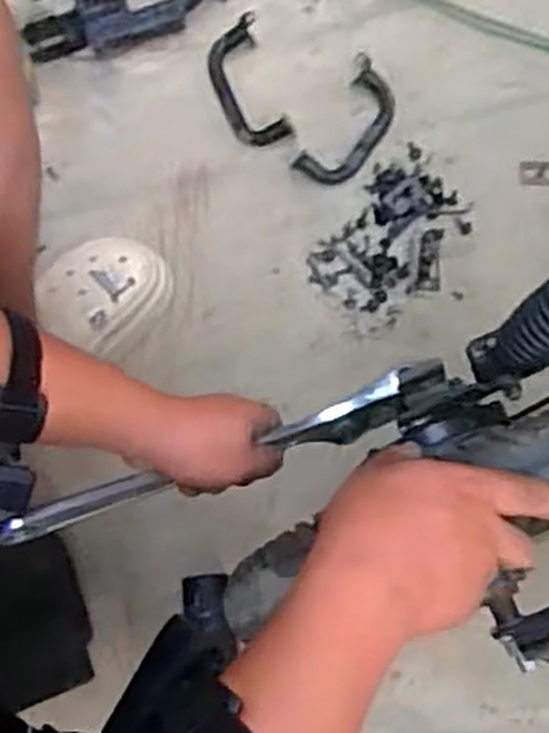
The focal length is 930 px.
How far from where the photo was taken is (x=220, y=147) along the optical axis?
3.596 feet

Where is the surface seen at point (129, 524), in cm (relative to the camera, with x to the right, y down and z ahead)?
(-15.1, 16.4, 95.8)

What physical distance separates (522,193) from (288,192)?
10.42 inches

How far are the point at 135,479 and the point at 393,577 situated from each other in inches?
10.33

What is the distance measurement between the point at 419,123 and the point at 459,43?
0.375ft

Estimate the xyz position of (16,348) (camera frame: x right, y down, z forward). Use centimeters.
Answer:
(-15.0, -1.0, 54.7)

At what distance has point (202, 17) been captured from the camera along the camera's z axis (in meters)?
1.146

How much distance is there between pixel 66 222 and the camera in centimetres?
108.2

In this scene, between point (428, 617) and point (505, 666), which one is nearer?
point (428, 617)

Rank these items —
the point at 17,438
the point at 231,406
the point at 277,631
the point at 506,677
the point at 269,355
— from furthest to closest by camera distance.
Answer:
the point at 269,355 → the point at 506,677 → the point at 231,406 → the point at 17,438 → the point at 277,631

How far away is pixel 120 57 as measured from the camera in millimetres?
1143

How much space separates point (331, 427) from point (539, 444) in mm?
220

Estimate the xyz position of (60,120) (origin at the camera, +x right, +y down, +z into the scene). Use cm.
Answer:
(-24.7, -28.1, 112.4)

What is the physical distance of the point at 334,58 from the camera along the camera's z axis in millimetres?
1121

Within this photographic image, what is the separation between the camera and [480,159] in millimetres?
1089

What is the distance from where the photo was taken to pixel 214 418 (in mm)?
634

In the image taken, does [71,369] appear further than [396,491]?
Yes

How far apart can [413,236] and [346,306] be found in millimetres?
111

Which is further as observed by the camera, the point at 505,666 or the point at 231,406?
the point at 505,666

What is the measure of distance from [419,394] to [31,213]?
0.997ft

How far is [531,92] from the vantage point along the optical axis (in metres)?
1.108

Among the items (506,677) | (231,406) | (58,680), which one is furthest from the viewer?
(506,677)

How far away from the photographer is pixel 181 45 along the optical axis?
1.136m
